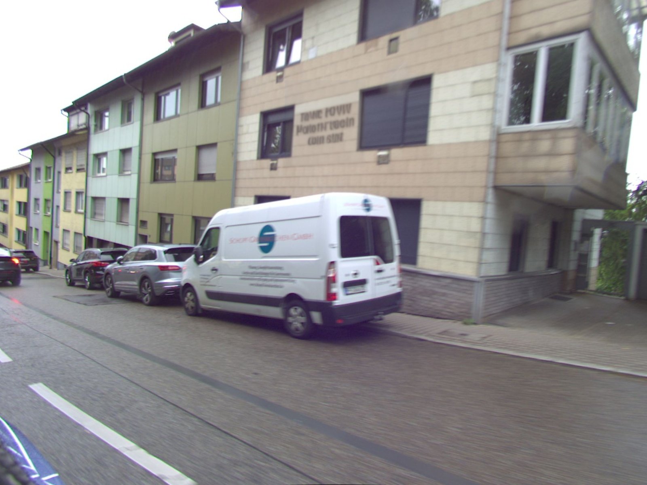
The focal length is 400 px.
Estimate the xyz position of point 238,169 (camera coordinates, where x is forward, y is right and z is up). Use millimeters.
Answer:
(14136, -2927, 2486)

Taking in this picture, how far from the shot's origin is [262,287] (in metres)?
7.49

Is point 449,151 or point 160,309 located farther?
point 160,309

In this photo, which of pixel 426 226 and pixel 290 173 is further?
pixel 290 173

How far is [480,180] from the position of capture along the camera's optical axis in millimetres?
7991

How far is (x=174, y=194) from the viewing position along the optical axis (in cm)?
1769

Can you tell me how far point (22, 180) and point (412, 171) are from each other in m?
49.1

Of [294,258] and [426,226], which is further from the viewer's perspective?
[426,226]

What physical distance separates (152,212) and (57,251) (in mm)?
18887

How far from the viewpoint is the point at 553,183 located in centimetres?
726

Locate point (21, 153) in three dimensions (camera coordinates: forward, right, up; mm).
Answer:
(38090, -27732, 7950)

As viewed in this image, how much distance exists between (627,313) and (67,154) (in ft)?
113

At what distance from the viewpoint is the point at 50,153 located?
3372 cm

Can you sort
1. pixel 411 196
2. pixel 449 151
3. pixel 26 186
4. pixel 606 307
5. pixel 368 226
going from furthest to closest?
pixel 26 186 > pixel 606 307 > pixel 411 196 > pixel 449 151 > pixel 368 226

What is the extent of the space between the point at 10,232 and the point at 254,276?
52.0 m

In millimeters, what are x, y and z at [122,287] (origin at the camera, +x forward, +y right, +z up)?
(12470, -6094, -1318)

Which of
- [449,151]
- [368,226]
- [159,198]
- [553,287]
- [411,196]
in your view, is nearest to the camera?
[368,226]

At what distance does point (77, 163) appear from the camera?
2844 centimetres

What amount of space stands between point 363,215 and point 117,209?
2000 cm

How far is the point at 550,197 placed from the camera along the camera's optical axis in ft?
31.1

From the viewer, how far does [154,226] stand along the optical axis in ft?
62.8

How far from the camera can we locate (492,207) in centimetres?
804

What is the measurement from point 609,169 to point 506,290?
11.6 ft
